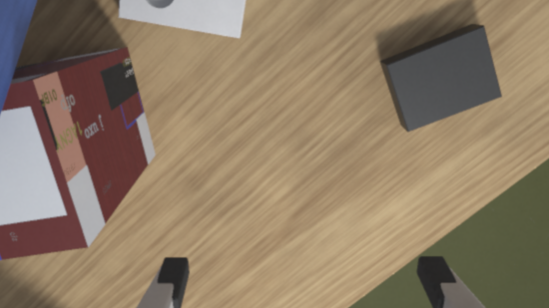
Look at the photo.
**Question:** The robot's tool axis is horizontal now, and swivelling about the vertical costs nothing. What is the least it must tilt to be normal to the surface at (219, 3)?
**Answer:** 90°

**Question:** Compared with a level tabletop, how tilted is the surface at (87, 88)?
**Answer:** 90°

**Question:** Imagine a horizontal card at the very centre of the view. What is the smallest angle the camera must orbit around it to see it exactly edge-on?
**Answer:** 72°

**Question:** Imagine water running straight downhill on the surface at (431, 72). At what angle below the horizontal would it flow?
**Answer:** 0°

